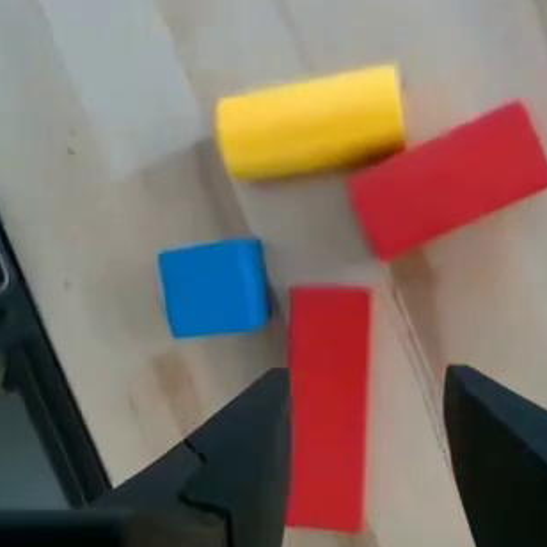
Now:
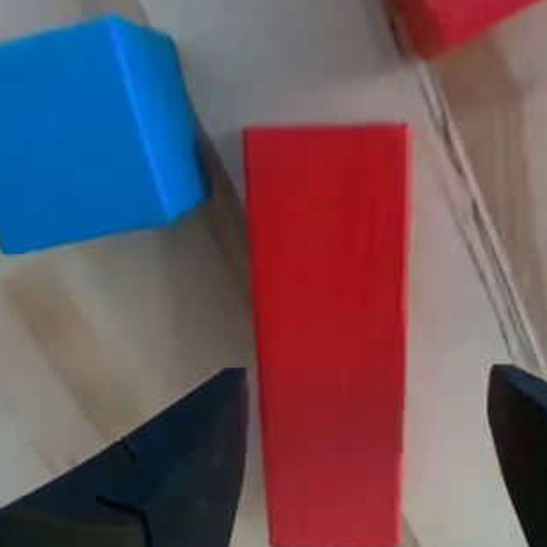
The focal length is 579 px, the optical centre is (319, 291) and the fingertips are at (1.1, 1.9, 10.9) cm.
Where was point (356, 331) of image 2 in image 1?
[339, 391]
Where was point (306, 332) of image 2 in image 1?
[314, 391]
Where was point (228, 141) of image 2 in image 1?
[283, 292]
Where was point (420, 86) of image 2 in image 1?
[381, 270]
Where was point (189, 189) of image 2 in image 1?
[261, 314]
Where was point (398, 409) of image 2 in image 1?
[363, 443]
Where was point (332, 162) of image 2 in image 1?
[332, 305]
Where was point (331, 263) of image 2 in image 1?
[328, 355]
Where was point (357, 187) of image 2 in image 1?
[343, 317]
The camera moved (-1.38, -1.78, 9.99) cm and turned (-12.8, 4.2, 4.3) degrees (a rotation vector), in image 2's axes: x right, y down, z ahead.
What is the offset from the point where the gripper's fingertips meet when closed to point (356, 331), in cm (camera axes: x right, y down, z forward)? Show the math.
Same point in image 1: (339, 391)
Lens distortion: small
With the camera's turn undone = (339, 391) rotated by (12.8, -4.2, -4.3) degrees = (299, 261)
Disparity in y = 261 - 331 = -70 px
Pixels from centre = 261 - 291 = -30 px
Depth = (focal length · move down - pixels from centre · move ahead) / disparity = (579 · (-1.78) - (-30) · 9.99) / (-70) = (-1030.62 - (-299.7)) / (-70) = -730.92 / (-70) = 10.4 cm
Right of the camera = (x - centre x) · depth / focal length = (356 - 319) · 10.4 / 579 = 0.7 cm
Down from the camera = (y - centre y) · depth / focal length = (331 - 291) · 10.4 / 579 = 0.7 cm
Offset = (right, down, depth) - fingertips = (0.7, 0.7, 10.4) - (1.1, 1.9, 10.9) = (-0.4, -1.2, -0.5) cm
If I closed now, would that point be between the fingertips? maybe
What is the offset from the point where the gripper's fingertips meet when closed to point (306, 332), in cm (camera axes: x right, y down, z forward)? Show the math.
Same point in image 1: (314, 391)
Lens distortion: small
With the camera's turn undone = (314, 391) rotated by (12.8, -4.2, -4.3) degrees = (274, 262)
Disparity in y = 262 - 332 = -70 px
Pixels from centre = 262 - 291 = -29 px
Depth = (focal length · move down - pixels from centre · move ahead) / disparity = (579 · (-1.78) - (-29) · 9.99) / (-70) = (-1030.62 - (-289.71)) / (-70) = -740.91 / (-70) = 10.6 cm
Right of the camera = (x - centre x) · depth / focal length = (306 - 319) · 10.6 / 579 = -0.2 cm
Down from the camera = (y - centre y) · depth / focal length = (332 - 291) · 10.6 / 579 = 0.8 cm
Offset = (right, down, depth) - fingertips = (-0.2, 0.8, 10.6) - (1.1, 1.9, 10.9) = (-1.3, -1.1, -0.3) cm
If I closed now, would that point be between the fingertips? maybe
